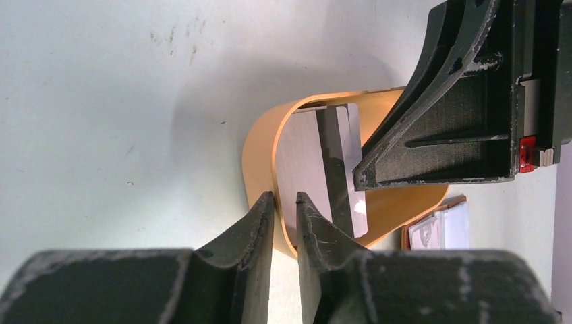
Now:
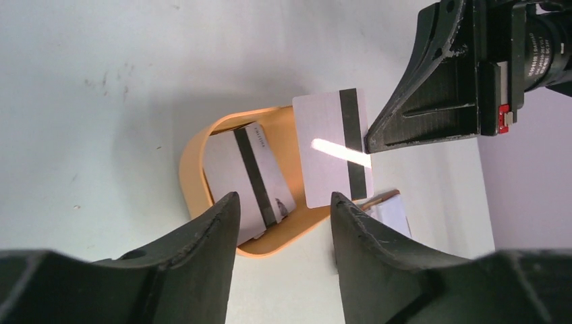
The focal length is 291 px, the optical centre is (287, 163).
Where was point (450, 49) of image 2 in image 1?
moved
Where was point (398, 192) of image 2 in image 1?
[465, 199]
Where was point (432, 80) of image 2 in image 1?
moved
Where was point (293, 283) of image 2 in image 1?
hidden
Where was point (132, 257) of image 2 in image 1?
on the gripper
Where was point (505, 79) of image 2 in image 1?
moved
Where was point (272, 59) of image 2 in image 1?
[356, 29]
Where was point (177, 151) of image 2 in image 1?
[241, 129]
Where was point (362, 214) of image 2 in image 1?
on the gripper
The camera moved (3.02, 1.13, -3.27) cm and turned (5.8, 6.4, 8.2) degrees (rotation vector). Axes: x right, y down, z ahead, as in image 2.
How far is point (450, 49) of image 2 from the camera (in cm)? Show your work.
In image 1: it moved, so can't triangulate
Depth by eye ~ 19.6 cm
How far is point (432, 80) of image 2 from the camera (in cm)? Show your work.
In image 1: it moved, so can't triangulate
Depth by eye ~ 20.7 cm
